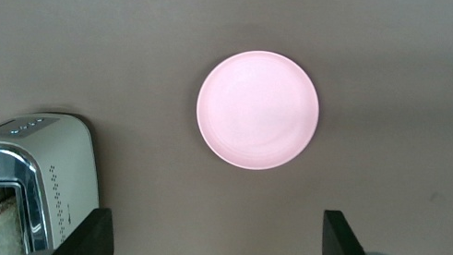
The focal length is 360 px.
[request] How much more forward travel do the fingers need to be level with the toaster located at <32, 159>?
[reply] 29.3cm from the fingertips.
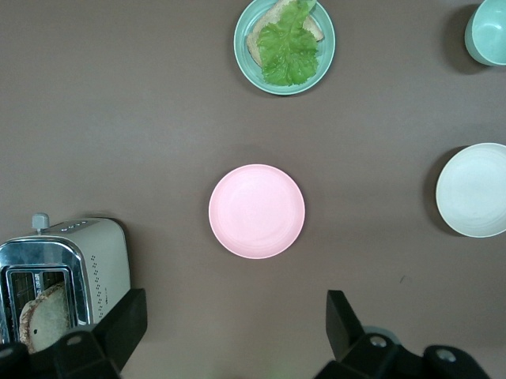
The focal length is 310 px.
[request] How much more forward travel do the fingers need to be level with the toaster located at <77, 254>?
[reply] 33.1cm from the fingertips.
